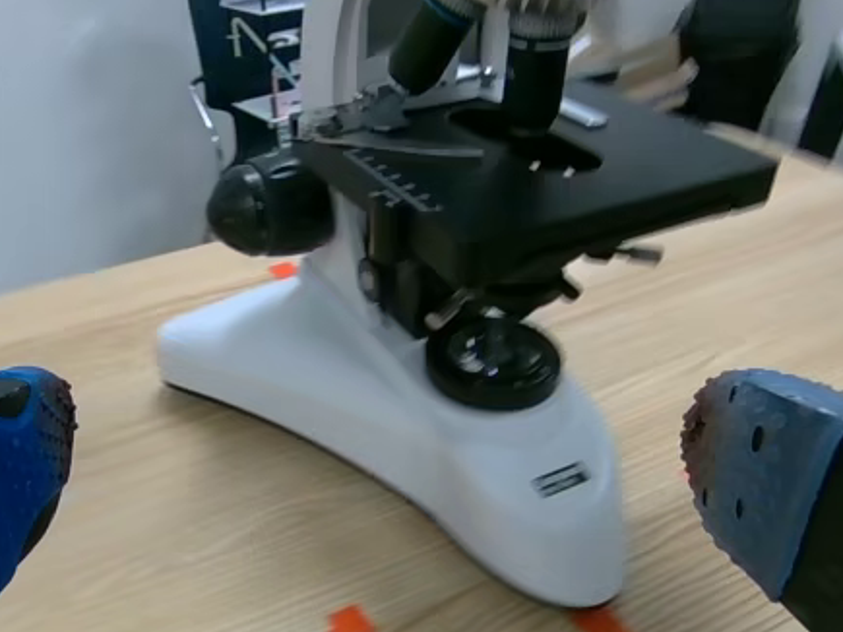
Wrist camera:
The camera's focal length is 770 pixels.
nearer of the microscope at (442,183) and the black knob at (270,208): microscope
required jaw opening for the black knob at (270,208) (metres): 0.060
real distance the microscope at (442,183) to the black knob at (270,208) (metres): 0.132
